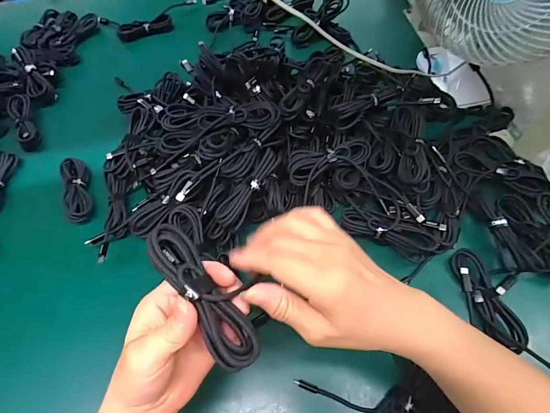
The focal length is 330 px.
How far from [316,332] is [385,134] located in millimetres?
325

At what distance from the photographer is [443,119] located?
0.506 meters

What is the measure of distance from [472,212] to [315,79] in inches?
10.59

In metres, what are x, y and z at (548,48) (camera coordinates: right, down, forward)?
(0.291, -0.168, 0.353)

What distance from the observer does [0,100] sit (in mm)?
554

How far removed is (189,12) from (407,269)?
0.626 meters

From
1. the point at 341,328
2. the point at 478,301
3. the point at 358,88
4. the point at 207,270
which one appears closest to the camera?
the point at 341,328

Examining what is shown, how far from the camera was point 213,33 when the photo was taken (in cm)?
64.1

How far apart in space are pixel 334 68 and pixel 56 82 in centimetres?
49.6

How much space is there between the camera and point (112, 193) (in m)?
0.458

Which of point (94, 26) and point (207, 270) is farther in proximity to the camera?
point (94, 26)

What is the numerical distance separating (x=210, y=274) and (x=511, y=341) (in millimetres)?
324

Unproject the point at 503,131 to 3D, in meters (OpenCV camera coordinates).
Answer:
(0.339, -0.112, 0.493)

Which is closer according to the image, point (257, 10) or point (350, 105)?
point (350, 105)

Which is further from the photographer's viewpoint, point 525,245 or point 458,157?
point 458,157

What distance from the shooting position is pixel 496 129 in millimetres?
493

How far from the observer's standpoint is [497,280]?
0.381 m

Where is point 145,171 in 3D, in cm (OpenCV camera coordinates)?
(-18.8, -5.1, 47.9)

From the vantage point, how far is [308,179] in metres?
0.407

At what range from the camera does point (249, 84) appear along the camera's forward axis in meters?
0.433

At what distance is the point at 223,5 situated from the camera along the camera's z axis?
2.185ft

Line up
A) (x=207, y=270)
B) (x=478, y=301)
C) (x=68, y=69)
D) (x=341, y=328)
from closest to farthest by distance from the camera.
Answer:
(x=341, y=328)
(x=207, y=270)
(x=478, y=301)
(x=68, y=69)

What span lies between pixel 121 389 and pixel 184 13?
2.203 feet
